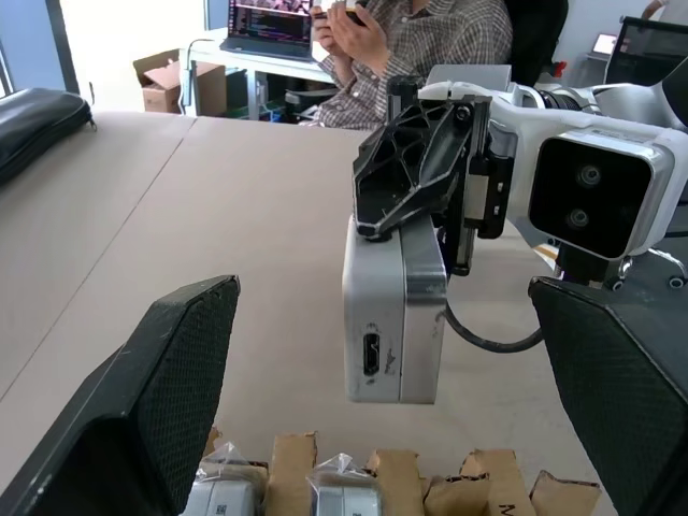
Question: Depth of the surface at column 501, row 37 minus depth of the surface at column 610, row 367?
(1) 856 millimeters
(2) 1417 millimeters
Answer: 1

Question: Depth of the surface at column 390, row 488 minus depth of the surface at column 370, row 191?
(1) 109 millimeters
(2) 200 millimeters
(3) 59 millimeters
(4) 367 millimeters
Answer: 3

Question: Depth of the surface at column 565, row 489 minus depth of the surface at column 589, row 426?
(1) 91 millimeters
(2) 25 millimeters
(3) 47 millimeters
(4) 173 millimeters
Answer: 1

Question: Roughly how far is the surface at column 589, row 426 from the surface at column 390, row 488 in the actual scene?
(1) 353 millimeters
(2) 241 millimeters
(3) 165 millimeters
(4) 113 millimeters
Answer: 4

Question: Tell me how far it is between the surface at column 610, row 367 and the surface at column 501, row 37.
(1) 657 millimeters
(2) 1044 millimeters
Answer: 2

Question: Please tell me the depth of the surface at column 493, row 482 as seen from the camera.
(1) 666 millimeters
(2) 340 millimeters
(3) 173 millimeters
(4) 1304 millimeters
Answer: 3

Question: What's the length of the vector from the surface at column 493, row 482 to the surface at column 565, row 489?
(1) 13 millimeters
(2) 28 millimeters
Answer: 2

